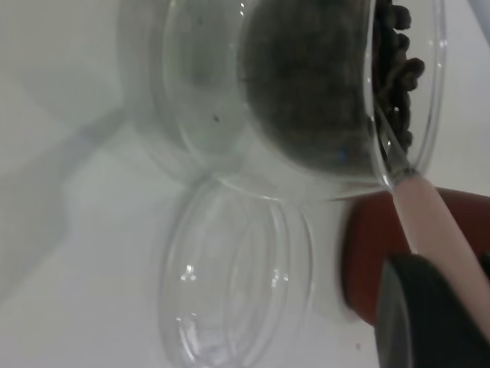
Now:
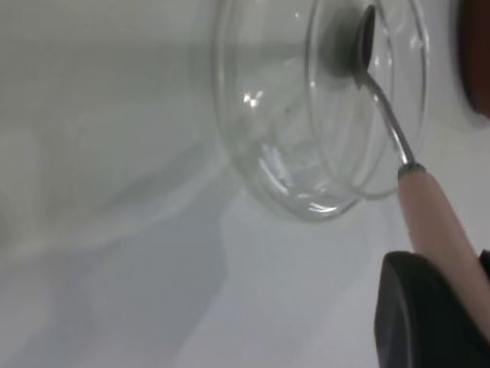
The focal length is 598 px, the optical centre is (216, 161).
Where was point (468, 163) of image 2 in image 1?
[337, 351]
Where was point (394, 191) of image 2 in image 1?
out of view
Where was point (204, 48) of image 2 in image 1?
[160, 249]
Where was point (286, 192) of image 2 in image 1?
[195, 364]
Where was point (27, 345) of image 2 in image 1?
out of view
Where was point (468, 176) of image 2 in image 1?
[336, 362]
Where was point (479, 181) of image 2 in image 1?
[344, 367]
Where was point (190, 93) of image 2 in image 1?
[144, 281]
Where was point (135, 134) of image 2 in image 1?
[100, 310]
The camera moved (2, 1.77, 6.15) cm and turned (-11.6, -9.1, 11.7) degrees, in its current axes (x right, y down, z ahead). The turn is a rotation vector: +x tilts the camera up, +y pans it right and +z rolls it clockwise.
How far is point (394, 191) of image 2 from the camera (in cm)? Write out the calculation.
Match in image 1: out of view, so can't triangulate
Estimated depth ≈ 24.6 cm
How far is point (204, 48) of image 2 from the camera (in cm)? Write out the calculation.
Match in image 1: (160, 249)
Lens distortion: small
With the camera's turn undone = (160, 249) rotated by (11.6, 9.1, -11.7) degrees = (261, 128)
Disparity in y = 128 - 48 = 80 px
Pixels from centre = 128 - 161 = -33 px
Depth = (focal length * move down - pixels from centre * move ahead) / disparity = (598 * 1.77 - (-33) * 6.15) / 80 = (1058.46 - (-202.95)) / 80 = 1261.41 / 80 = 15.8 cm
